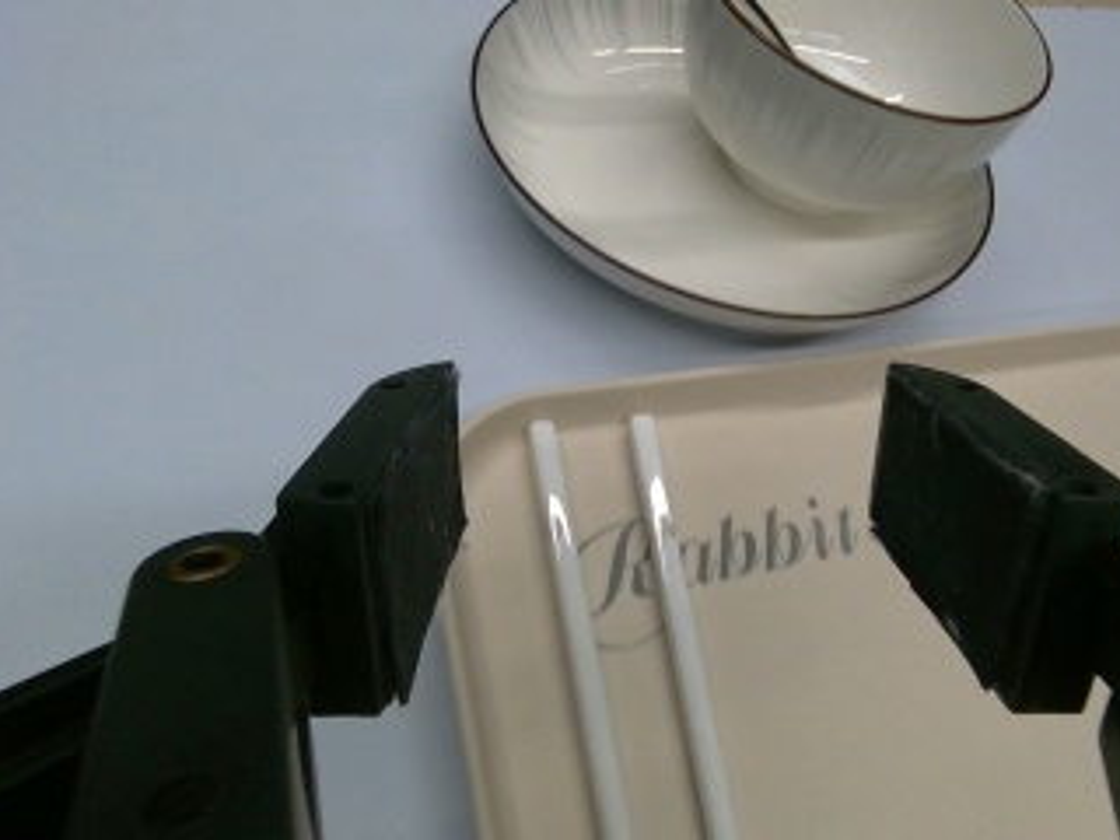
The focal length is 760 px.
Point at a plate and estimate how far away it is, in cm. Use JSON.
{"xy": [628, 187], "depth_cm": 26.5}
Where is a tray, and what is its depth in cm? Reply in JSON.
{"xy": [873, 750], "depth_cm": 18.2}
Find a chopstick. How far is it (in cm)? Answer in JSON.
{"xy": [684, 642], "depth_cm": 18.6}
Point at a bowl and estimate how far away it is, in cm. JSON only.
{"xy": [862, 96], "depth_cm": 20.2}
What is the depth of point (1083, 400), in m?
0.257
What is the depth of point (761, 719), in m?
0.181
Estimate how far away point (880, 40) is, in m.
0.277
